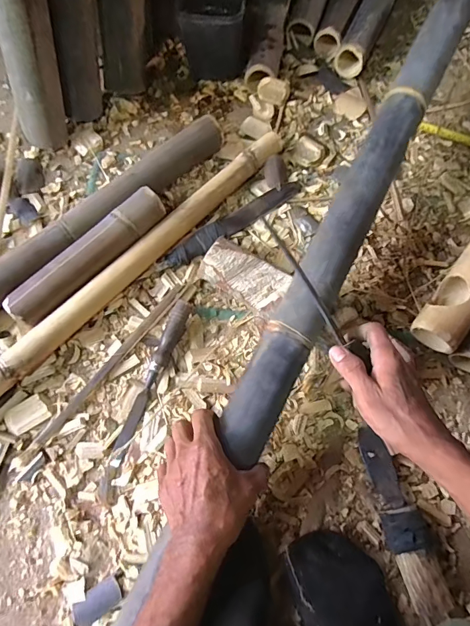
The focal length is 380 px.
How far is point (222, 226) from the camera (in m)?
0.610
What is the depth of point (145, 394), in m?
0.518
